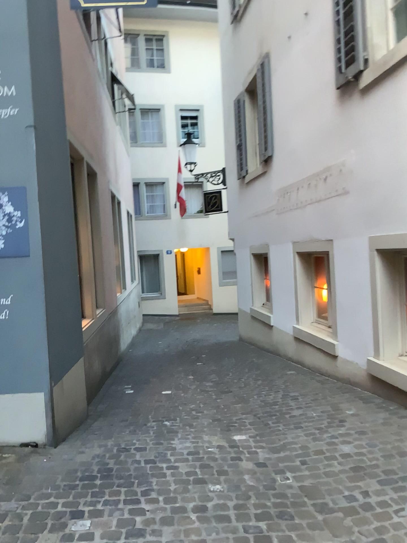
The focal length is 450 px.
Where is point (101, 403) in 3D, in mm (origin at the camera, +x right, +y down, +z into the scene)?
(-1023, 1394, 4562)

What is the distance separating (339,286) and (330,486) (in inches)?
106

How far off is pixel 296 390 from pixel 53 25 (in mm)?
4162

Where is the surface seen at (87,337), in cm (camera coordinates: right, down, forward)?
(-121, 75, 469)

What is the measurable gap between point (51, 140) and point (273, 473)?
2.97 meters

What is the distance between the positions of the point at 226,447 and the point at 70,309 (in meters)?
1.74

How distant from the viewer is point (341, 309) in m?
4.92

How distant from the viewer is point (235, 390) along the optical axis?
4.95m

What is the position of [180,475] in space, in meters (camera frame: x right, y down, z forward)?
(-0.14, 1.29, 2.77)

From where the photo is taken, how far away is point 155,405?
14.5ft

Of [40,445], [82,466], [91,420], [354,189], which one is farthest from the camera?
[354,189]

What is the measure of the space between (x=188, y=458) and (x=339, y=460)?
99 centimetres

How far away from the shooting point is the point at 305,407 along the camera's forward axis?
13.4 feet

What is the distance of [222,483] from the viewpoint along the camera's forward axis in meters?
2.66

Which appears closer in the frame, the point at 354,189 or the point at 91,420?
the point at 91,420

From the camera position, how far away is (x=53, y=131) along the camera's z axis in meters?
3.70

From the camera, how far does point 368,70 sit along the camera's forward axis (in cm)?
396

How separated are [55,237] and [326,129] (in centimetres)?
317

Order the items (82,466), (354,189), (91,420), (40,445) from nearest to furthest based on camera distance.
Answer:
(82,466) → (40,445) → (91,420) → (354,189)

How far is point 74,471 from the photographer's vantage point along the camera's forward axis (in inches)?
111

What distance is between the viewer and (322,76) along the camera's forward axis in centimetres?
497

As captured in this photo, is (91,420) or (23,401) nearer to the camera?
(23,401)
